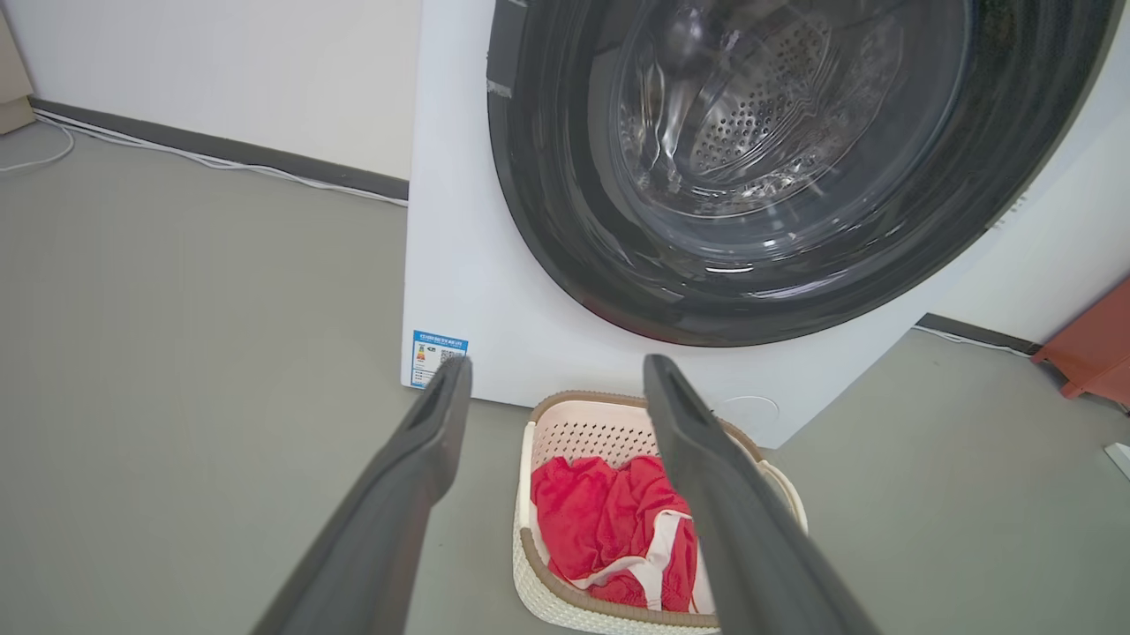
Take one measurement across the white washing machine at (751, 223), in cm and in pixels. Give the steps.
Real size ≈ 62.8 cm
Opposite edges: (409, 223), (1007, 223)
Apparent size = 1007 - 409 = 598 px
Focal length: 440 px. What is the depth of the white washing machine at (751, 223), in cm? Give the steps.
Depth = focal length · real size / apparent size = 440 · 62.8 / 598 = 46.2 cm
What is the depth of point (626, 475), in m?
0.588
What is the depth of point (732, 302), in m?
0.517
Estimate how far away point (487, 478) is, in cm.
58.6
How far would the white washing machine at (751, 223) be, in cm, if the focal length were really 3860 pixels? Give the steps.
Depth = focal length · real size / apparent size = 3860 · 62.8 / 598 = 405.4 cm
